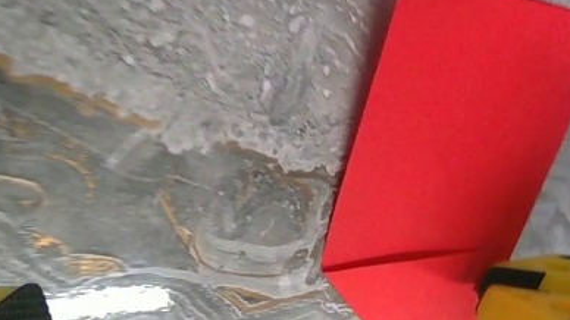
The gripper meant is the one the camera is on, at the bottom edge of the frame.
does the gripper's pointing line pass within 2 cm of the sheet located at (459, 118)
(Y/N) N
